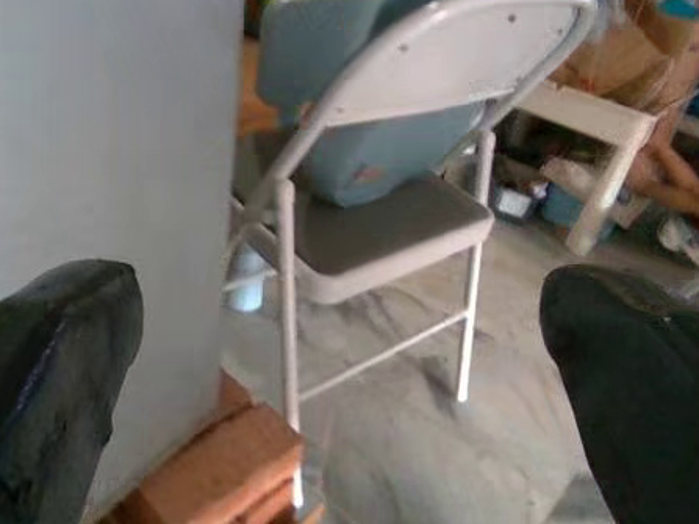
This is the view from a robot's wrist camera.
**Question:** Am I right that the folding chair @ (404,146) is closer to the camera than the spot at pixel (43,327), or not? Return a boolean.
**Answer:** false

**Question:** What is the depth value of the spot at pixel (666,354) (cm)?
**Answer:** 7.5cm

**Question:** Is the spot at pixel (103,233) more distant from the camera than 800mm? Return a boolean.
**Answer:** false

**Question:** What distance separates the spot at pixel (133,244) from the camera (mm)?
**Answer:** 506mm

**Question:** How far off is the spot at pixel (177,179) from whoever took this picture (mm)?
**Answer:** 520mm

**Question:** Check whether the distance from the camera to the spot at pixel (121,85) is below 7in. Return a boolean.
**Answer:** false

